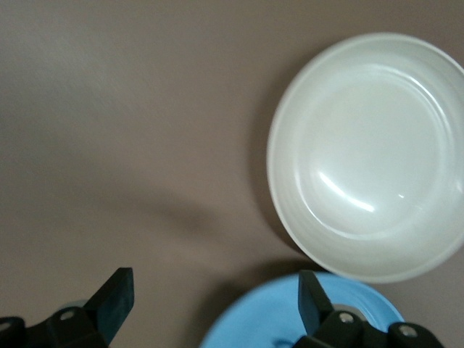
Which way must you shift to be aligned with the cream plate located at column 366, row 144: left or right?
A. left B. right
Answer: B
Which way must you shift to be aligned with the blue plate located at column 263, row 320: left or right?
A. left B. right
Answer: B
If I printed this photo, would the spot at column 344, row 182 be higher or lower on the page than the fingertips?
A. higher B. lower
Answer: A
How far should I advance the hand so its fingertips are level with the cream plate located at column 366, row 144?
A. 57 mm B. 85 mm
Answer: B
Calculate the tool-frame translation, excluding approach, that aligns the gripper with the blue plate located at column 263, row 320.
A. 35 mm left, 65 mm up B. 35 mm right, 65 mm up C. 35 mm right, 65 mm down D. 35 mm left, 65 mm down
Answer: C
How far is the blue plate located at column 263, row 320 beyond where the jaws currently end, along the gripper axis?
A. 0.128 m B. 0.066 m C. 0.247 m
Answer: B
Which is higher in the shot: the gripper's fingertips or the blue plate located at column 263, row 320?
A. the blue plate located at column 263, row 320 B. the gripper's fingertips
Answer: B
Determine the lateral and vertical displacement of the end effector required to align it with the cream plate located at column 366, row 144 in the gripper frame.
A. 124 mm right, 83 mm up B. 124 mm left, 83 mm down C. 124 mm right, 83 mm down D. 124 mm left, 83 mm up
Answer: A
